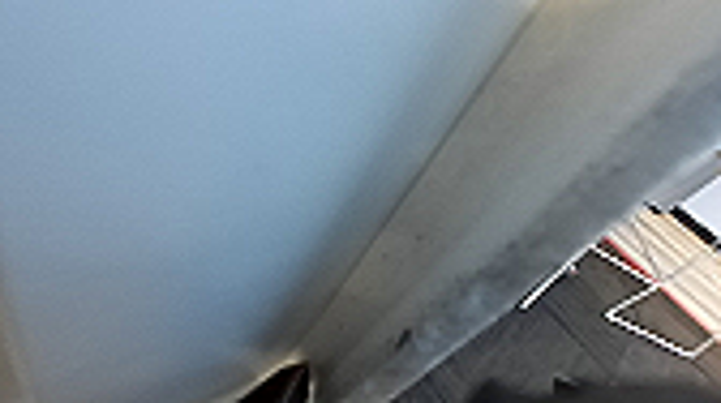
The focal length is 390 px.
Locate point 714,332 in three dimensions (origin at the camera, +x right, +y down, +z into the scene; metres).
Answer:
(2.007, 0.674, 2.136)

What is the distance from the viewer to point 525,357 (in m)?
1.486

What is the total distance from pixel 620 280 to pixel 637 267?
0.289 metres

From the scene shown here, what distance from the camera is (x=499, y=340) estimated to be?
4.928 feet

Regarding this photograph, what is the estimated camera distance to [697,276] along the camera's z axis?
99.63 inches

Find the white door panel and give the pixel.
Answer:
[216,160]

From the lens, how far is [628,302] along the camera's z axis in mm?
2025

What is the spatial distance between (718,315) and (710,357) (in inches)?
18.53

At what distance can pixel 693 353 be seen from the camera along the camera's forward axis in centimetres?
192.6

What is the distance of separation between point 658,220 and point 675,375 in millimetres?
1606

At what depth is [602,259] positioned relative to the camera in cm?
226.5

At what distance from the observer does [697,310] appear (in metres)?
2.231

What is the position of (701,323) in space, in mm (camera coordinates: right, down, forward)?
(1954, 632, 2156)

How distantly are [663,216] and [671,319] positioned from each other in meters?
1.280

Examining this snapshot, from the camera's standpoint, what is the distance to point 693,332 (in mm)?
2069
